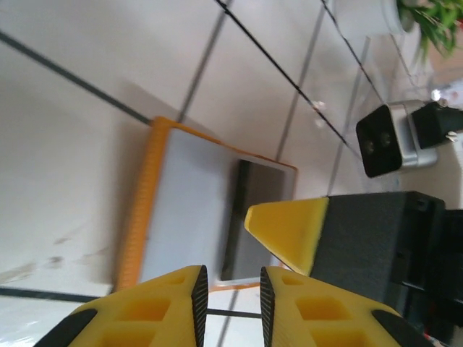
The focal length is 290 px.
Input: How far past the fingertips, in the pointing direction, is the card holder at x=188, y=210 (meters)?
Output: 0.075 m
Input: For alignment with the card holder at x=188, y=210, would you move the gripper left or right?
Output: left
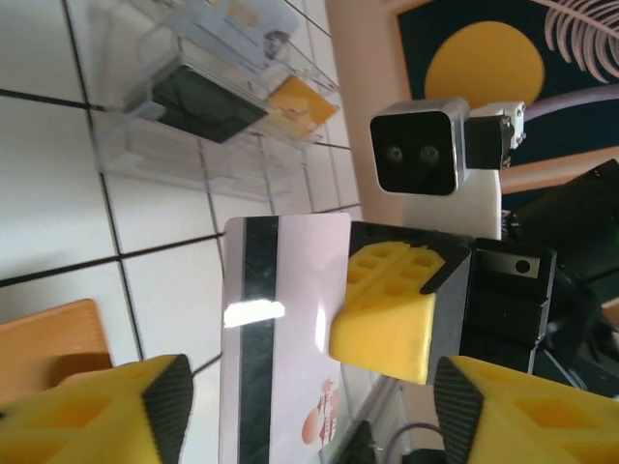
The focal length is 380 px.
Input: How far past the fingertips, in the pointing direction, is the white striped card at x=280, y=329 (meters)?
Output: 0.021 m
